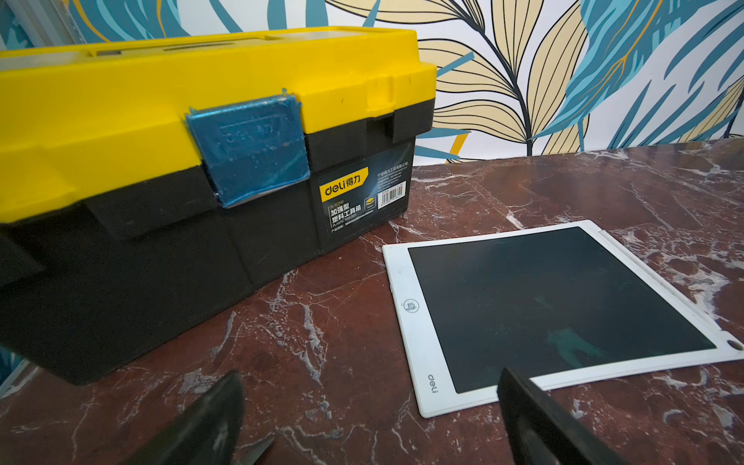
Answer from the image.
Along the gripper's pointing direction, the white tablet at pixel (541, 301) lies ahead of the fingertips by 12 centimeters.
To center on the white label, the arm must translate right.
In the left-right direction, the white tablet is displaced from the claw by 15 centimeters right.
The axial distance from the jaws to the white label is 22 centimeters.
